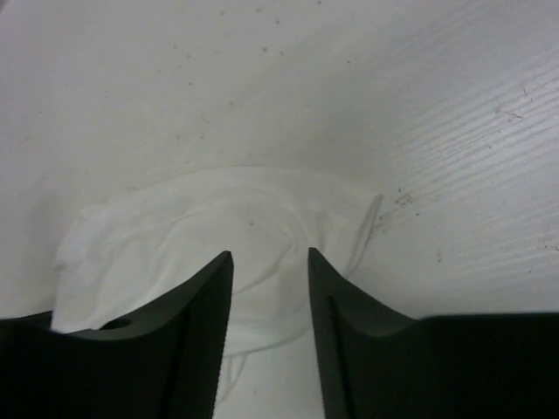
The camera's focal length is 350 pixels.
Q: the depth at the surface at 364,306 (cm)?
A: Roughly 8 centimeters
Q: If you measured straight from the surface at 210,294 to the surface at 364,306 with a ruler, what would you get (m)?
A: Roughly 0.04 meters
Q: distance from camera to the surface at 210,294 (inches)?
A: Roughly 4 inches
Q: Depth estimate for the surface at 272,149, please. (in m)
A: Roughly 0.23 meters
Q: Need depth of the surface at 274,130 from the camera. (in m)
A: Roughly 0.23 meters
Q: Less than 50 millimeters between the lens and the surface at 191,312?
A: Nope
